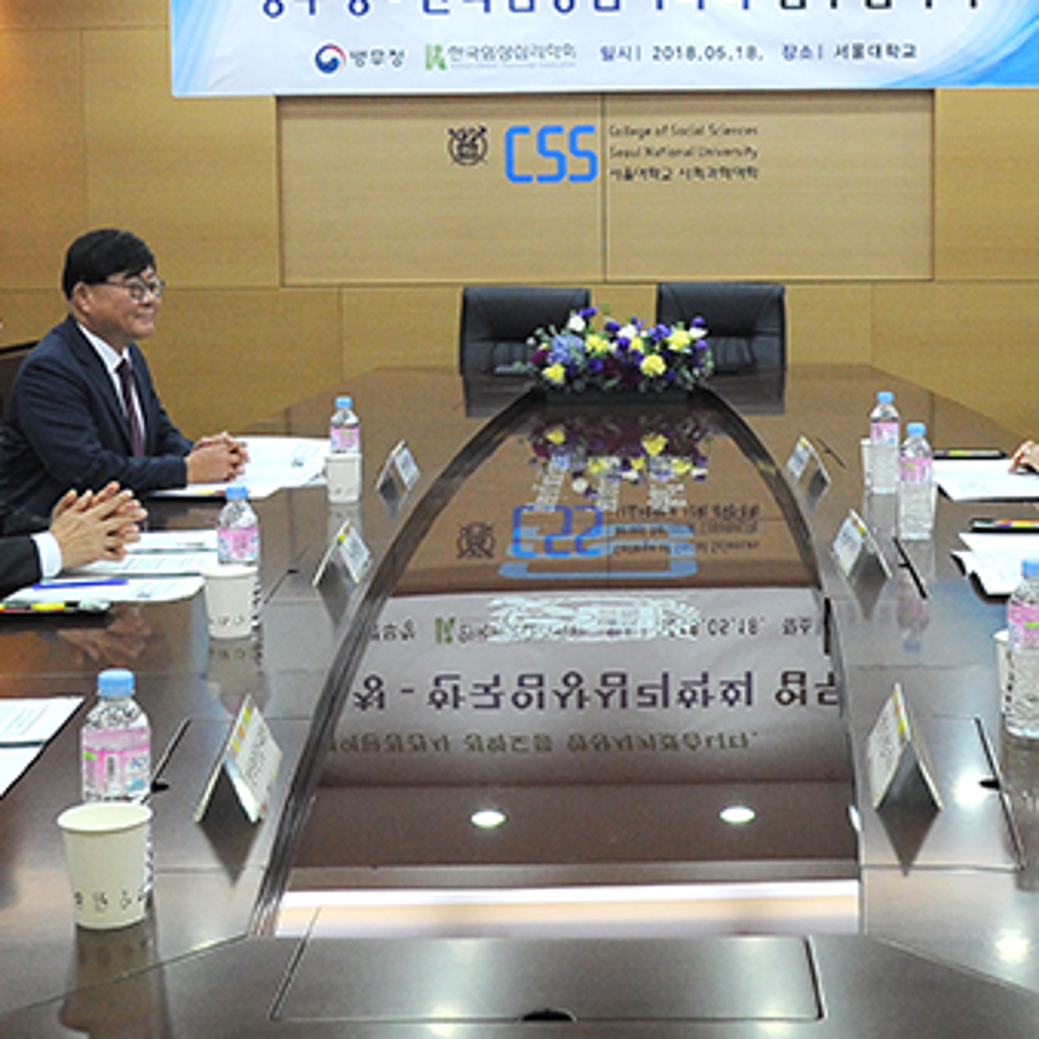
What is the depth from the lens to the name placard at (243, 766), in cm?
188.1
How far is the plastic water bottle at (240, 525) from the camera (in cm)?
280.5
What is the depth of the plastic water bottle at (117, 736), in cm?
176.0
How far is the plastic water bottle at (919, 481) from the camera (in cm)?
333.4
